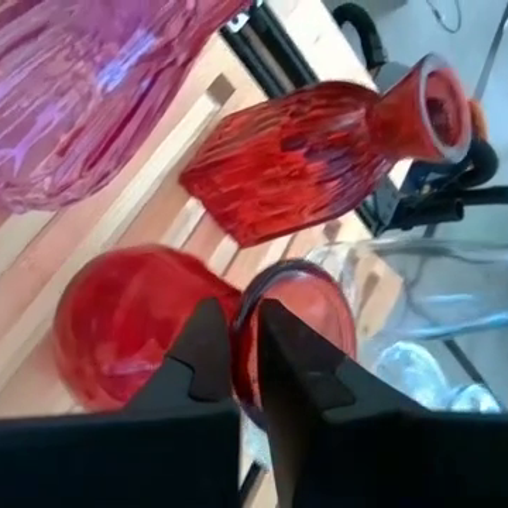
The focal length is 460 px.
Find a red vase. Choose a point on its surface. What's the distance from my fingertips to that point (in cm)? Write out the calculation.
Where the fingertips would meet: pixel (238, 329), depth ≈ 10.9 cm
Red vase: pixel (295, 157), depth ≈ 18.0 cm
Forward = object depth - fingertip depth = 18.0 - 10.9 = 7.1 cm
Right of the fingertips ≈ 3.0 cm
Down from the fingertips ≈ -5.6 cm
Total distance = √(forward² + right² + down²) = √(7.1² + 3.0² + (-5.6)²) = 9.5 cm
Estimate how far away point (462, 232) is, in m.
2.499
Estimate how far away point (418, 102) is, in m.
0.145
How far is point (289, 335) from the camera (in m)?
0.082
